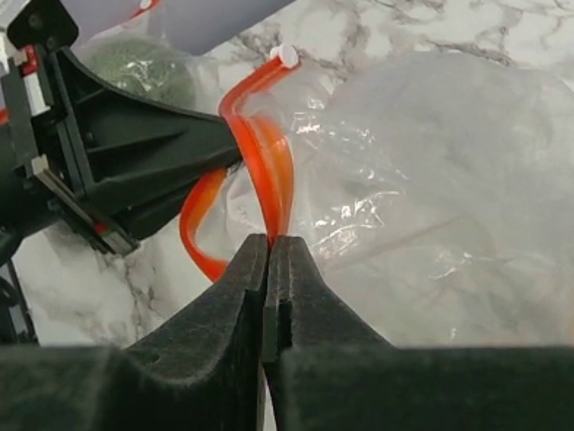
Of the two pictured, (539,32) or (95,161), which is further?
(539,32)

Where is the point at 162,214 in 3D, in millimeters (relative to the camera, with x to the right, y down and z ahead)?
(-60, -1, 281)

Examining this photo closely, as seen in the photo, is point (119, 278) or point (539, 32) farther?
point (539, 32)

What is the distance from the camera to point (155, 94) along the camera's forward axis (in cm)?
53.1

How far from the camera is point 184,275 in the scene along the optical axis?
0.502 m

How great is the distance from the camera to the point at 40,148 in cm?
25.1

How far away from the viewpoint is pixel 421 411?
3.3 centimetres

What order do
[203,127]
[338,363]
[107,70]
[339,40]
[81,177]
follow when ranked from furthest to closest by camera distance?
[339,40] → [107,70] → [203,127] → [81,177] → [338,363]

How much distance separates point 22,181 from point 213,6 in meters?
0.534

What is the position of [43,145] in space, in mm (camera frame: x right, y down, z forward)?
(-108, -31, 255)

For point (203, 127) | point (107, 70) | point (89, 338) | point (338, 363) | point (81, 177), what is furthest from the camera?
point (107, 70)

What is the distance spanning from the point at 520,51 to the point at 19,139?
49.0cm

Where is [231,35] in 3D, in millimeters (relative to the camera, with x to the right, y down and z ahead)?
(-74, -240, 755)

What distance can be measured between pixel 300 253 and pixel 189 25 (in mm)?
652

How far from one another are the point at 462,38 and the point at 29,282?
500 millimetres

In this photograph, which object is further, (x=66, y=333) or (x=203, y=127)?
(x=66, y=333)

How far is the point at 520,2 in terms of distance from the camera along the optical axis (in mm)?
613

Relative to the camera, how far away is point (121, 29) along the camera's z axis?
0.644m

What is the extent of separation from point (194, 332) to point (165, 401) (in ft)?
0.140

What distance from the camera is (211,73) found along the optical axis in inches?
26.61

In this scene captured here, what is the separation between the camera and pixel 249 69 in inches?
26.11

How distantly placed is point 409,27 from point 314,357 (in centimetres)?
65.4

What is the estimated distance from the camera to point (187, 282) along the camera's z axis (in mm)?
496
